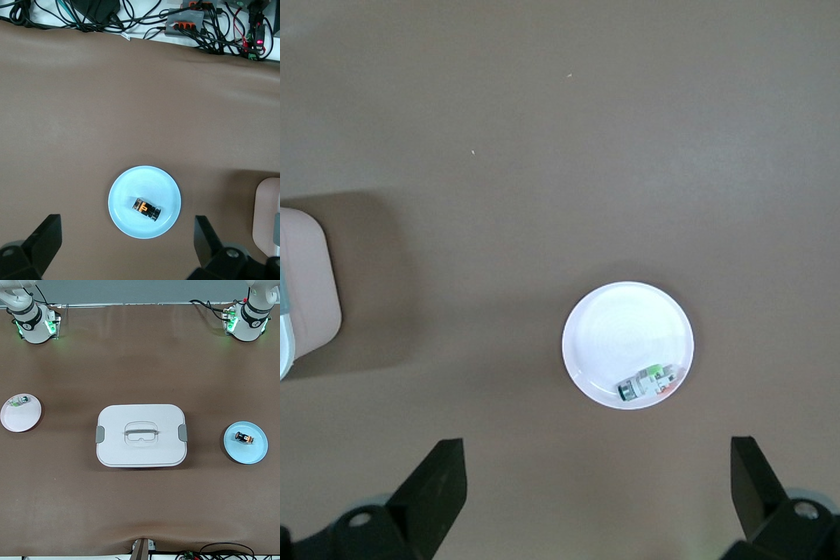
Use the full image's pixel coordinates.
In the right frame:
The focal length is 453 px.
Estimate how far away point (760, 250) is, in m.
0.627
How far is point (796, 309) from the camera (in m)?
0.637
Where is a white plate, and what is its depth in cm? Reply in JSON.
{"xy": [614, 333], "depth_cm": 64.2}
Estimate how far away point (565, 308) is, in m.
0.645
